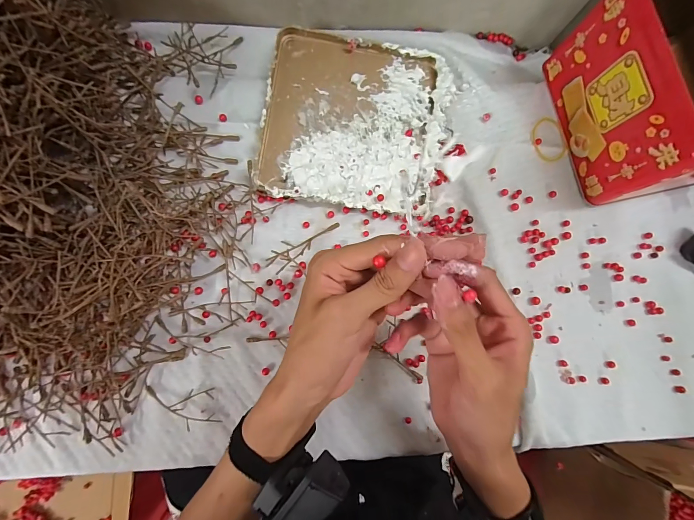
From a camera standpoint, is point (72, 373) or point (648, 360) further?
point (648, 360)

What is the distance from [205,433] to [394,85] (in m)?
0.42

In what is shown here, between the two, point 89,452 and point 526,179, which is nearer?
point 89,452

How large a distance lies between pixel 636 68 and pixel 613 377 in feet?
1.00

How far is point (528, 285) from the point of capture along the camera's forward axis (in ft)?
1.18

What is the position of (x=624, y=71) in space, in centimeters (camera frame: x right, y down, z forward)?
(25.4, -17.2, 29.9)

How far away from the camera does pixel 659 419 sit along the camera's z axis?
13.85 inches

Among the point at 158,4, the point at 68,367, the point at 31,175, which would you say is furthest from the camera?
the point at 158,4

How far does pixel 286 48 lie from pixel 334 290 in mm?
306

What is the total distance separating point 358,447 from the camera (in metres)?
0.33

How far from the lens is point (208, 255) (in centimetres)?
33.6

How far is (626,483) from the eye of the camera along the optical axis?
404 millimetres

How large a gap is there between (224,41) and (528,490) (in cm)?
50.7

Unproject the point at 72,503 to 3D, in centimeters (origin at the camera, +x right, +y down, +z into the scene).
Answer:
(-45.7, 40.5, 54.5)

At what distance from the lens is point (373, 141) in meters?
0.36

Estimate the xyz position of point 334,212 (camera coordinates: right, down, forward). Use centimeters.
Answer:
(-1.3, -5.1, 35.2)

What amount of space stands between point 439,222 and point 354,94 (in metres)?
0.17

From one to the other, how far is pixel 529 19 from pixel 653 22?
0.16 metres

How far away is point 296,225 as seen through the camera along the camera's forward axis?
0.35 meters

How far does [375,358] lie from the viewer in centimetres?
33.8

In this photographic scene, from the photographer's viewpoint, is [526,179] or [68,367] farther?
[526,179]

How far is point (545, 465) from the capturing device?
506 millimetres

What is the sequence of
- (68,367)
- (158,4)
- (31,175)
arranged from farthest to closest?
(158,4) > (68,367) > (31,175)
